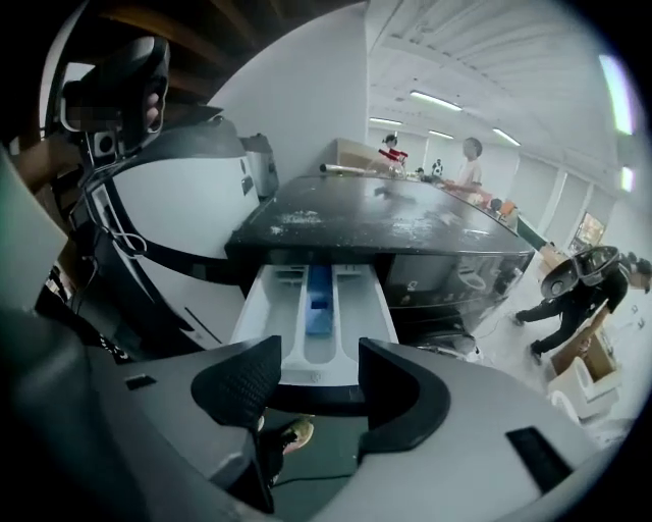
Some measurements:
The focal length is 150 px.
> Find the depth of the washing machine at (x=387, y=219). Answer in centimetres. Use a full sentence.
From the viewpoint of this photo, the washing machine at (x=387, y=219) is 22.4 cm away.
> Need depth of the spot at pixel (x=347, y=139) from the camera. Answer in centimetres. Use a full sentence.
The distance between the lens and the spot at pixel (x=347, y=139) is 119.0 cm.
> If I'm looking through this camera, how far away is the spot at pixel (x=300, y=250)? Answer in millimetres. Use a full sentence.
The camera is separated from the spot at pixel (x=300, y=250) by 166 mm.
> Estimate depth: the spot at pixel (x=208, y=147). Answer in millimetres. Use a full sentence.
The spot at pixel (x=208, y=147) has a depth from the camera of 277 mm.
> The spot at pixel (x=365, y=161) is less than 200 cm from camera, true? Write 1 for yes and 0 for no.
1
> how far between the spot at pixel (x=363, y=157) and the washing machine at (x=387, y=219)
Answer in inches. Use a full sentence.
The real-world distance between the spot at pixel (x=363, y=157) and the washing machine at (x=387, y=219) is approximately 46.6 in.
